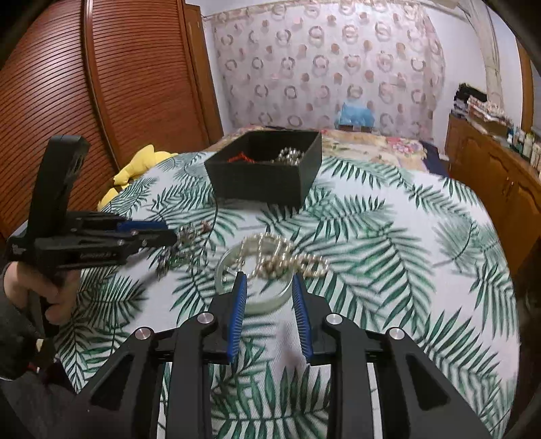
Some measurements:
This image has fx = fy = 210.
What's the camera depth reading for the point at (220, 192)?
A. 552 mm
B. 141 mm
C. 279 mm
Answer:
C
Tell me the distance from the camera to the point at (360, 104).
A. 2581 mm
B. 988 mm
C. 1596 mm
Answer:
C
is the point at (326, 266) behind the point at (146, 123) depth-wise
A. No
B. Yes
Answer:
A
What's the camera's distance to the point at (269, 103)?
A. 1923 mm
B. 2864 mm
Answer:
A
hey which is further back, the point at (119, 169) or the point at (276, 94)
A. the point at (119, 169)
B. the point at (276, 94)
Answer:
B
